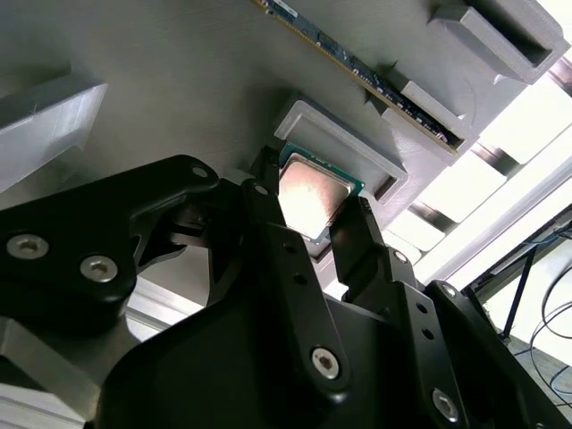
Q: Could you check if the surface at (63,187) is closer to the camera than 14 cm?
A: No.
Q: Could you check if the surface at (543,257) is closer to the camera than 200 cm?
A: Yes.
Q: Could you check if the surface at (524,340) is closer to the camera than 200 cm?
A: Yes.
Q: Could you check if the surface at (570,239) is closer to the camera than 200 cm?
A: Yes.
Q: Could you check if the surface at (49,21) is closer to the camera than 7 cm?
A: No.
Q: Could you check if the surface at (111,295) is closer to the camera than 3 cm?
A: No.
